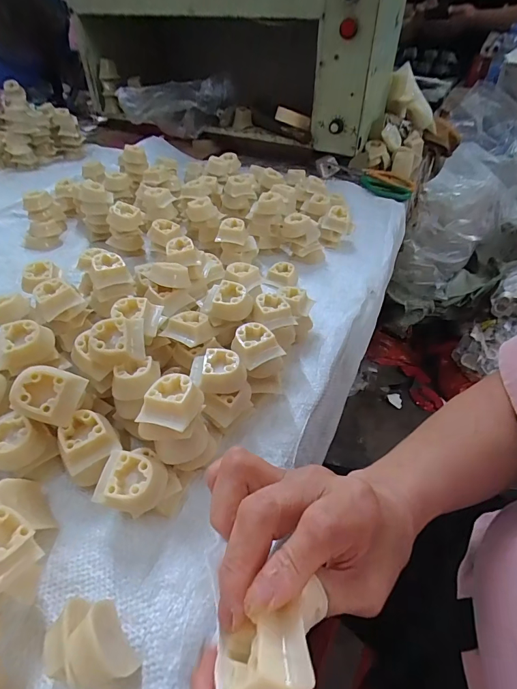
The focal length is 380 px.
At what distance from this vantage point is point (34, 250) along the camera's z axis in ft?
1.881

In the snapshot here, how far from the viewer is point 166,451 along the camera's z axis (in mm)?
277

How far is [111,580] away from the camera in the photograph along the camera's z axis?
0.831 feet

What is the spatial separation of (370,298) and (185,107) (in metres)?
0.632

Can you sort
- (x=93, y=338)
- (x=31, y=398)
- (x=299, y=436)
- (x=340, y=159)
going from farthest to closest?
(x=340, y=159) → (x=299, y=436) → (x=93, y=338) → (x=31, y=398)

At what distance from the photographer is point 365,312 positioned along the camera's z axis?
506 millimetres

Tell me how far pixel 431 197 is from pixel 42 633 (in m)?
1.306

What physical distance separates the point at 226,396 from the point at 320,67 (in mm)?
747

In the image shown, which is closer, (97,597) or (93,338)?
(97,597)

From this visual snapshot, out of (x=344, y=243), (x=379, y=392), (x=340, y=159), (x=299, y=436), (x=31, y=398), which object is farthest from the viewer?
(x=379, y=392)

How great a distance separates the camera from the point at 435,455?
10.03 inches

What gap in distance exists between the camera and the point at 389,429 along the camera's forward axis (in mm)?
1204

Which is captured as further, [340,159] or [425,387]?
[425,387]

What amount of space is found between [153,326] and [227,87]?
0.765 m

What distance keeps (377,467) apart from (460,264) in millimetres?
1200

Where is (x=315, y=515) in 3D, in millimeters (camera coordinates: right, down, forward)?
(23, 68, 153)

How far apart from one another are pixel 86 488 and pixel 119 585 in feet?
0.250

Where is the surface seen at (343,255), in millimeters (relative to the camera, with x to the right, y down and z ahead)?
(125, -131, 563)

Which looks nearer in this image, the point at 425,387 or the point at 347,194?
the point at 347,194

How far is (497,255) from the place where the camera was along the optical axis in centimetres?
138.0

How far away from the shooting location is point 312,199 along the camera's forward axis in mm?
607

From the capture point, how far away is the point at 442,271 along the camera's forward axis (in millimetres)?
1239

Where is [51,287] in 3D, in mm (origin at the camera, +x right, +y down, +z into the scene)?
(-198, -55, 368)
